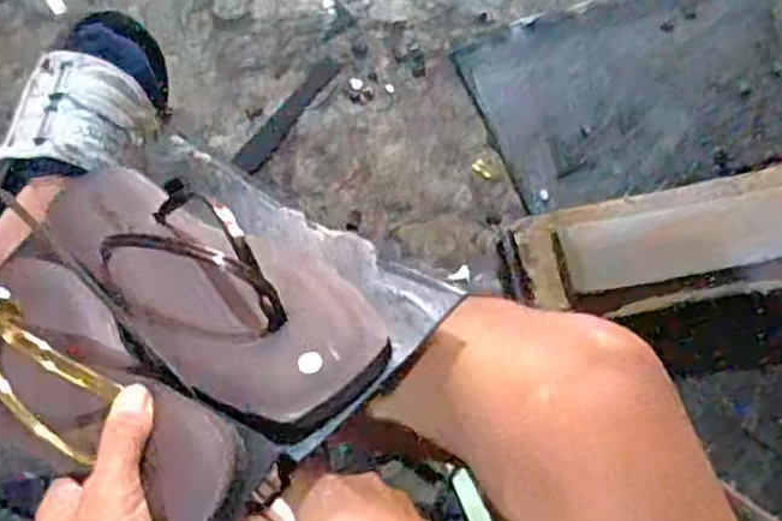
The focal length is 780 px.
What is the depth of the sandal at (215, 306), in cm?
43.9
